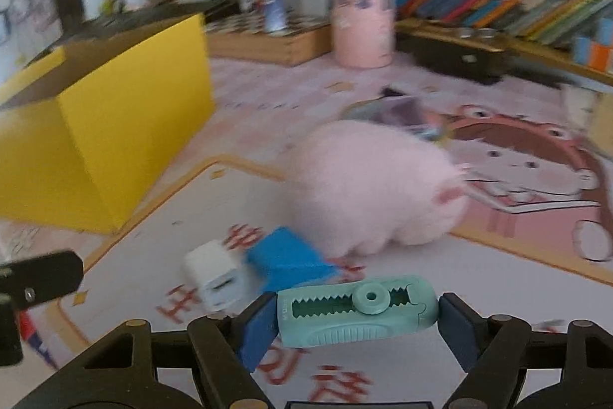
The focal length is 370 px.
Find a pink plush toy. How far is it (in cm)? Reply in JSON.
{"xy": [366, 184], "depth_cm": 19.2}
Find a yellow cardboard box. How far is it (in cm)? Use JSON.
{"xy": [70, 144], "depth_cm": 19.1}
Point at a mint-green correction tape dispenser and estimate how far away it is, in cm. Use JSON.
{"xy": [375, 308], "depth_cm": 13.1}
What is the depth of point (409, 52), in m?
0.52
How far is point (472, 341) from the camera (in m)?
0.10
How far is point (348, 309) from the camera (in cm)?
13.4
